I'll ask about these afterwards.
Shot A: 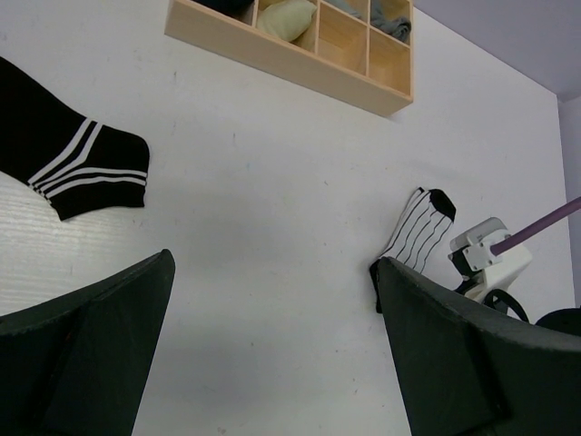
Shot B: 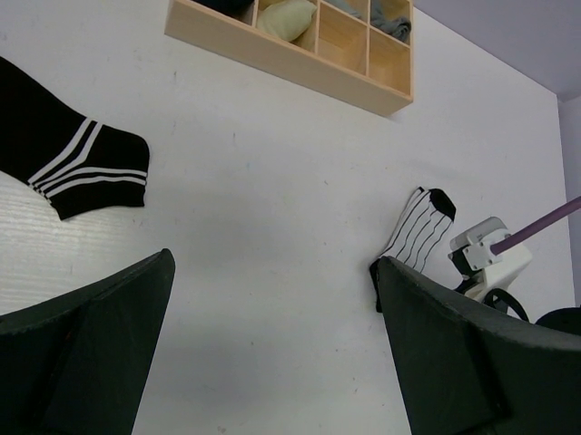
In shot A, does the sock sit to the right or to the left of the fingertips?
left
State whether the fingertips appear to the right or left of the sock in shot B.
right
